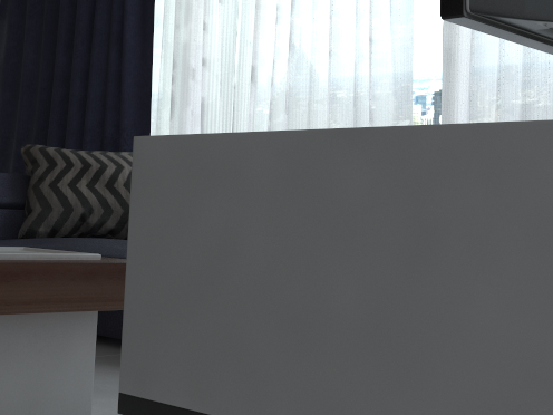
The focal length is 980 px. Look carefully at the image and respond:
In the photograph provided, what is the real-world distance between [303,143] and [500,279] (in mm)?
156

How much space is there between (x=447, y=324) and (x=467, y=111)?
3.70 metres

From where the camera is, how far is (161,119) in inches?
215

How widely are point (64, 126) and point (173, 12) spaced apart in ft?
3.52

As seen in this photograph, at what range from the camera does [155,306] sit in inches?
28.0

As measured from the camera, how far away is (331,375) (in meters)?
0.60

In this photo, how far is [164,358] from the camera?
0.70 m

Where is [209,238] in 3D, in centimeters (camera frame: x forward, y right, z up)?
(68, -5, -2)

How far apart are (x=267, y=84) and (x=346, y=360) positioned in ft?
14.6

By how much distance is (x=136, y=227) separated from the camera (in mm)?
729

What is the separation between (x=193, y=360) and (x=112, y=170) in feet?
12.5

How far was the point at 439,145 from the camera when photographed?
0.56 m

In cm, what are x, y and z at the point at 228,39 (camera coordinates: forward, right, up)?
(516, -26, 89)

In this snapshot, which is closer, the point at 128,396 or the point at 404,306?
the point at 404,306

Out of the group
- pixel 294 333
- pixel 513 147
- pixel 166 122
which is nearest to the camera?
pixel 513 147

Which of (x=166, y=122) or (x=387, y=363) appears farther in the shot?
(x=166, y=122)

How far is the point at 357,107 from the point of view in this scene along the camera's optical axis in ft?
14.9

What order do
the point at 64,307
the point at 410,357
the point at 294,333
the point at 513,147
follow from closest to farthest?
the point at 513,147 → the point at 410,357 → the point at 294,333 → the point at 64,307

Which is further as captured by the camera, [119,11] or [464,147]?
[119,11]

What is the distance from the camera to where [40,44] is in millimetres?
6209

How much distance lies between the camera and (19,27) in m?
6.37

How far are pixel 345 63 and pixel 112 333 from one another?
1910mm

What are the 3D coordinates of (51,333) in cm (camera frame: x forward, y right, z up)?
(212, -48, -27)
